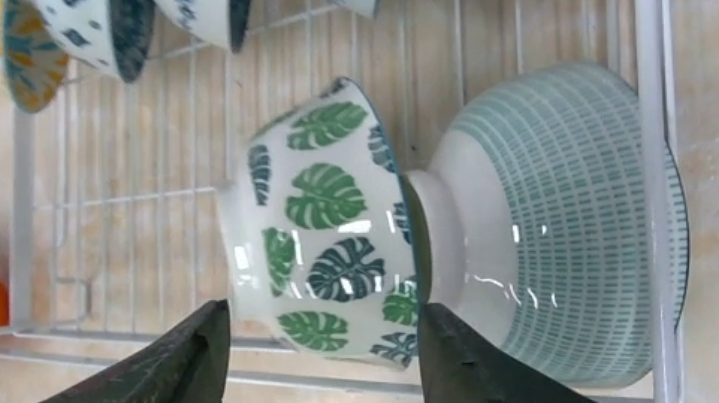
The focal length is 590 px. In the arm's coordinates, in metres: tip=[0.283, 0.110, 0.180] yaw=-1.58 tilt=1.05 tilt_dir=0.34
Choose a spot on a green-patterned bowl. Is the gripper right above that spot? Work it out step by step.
Green-patterned bowl: pixel (314, 215)
Going straight down, the gripper lands at: (398, 304)
Gap right in the image ≈ -0.022 m
Gap up in the image ≈ 0.029 m
Image right, in the arm's axes = (cos(yaw), sin(yaw)) = (cos(-1.58), sin(-1.58)) = (-0.009, -1.000)
Image up, in the arm's axes = (-sin(yaw), cos(yaw)) = (1.000, -0.009)
Move = gap right * image right + gap up * image up = -0.022 * (-0.009, -1.000) + 0.029 * (1.000, -0.009) = (0.029, 0.022) m
Goal = tip + move = (0.283, 0.110) + (0.029, 0.022) = (0.312, 0.132) m
Length of the move = sqrt(0.029^2 + 0.022^2) = 0.036 m
Lined up (within 0.02 m)? 0.036 >= 0.02, so no
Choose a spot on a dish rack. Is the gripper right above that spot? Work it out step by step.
Dish rack: pixel (121, 248)
Going straight down, the gripper lands at: (398, 304)
Gap right in the image ≈ -0.276 m
Gap up in the image ≈ 0.029 m
Image right, in the arm's axes = (cos(yaw), sin(yaw)) = (cos(-1.58), sin(-1.58)) = (-0.009, -1.000)
Image up, in the arm's axes = (-sin(yaw), cos(yaw)) = (1.000, -0.009)
Move = gap right * image right + gap up * image up = -0.276 * (-0.009, -1.000) + 0.029 * (1.000, -0.009) = (0.031, 0.276) m
Goal = tip + move = (0.283, 0.110) + (0.031, 0.276) = (0.314, 0.386) m
Length of the move = sqrt(0.031^2 + 0.276^2) = 0.278 m
Lined up (within 0.02 m)? 0.278 >= 0.02, so no
